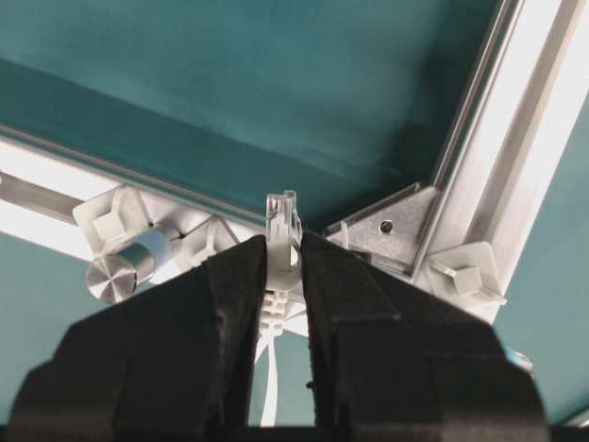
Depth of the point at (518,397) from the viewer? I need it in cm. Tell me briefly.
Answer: Somewhere near 7.1 centimetres.
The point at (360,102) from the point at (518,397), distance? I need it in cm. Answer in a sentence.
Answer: I'd say 15.8 centimetres.
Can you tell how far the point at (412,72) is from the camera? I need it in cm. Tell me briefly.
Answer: Roughly 21.5 centimetres from the viewpoint.
